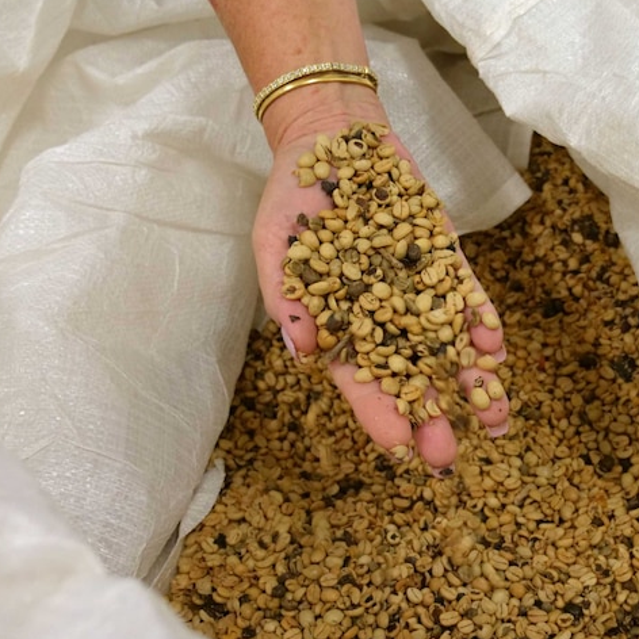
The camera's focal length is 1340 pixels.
Say the depth of the gold bracelet at (313, 72).
=> Depth: 68.6 cm.
point (2, 363) further than 39 cm from cam
=> yes
Estimate the true distance between point (12, 630) and the gold bracelet at (313, 72).
=> Best guess: 34.4 cm.
Estimate the distance that separates point (576, 538) and point (634, 460).
=> It's about 5.8 cm.
So how far away from us is point (634, 460) in this picture?
=> Maybe 72.4 cm.
Tell me how far into the scene point (12, 630) sits, measured from the camera.
=> I'd estimate 44.5 cm.
Report the depth value at point (576, 538).
=> 69.5 cm, roughly.
